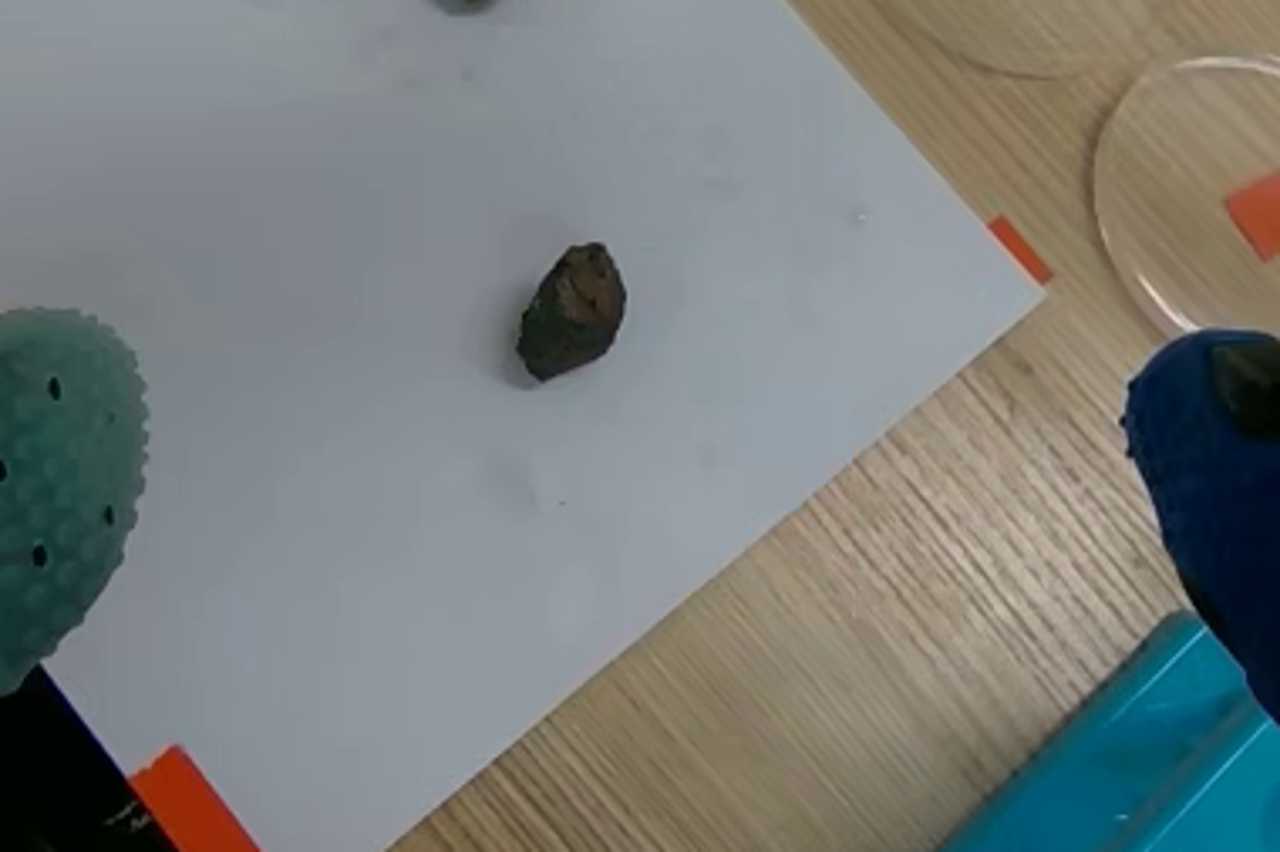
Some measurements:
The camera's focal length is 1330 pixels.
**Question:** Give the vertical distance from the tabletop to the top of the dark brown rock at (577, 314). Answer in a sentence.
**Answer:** Its top is 1.9 cm up.

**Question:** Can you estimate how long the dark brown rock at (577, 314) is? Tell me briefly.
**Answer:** Around 2.8 cm, longest side.

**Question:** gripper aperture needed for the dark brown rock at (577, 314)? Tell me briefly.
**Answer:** Somewhere near 1.7 cm.

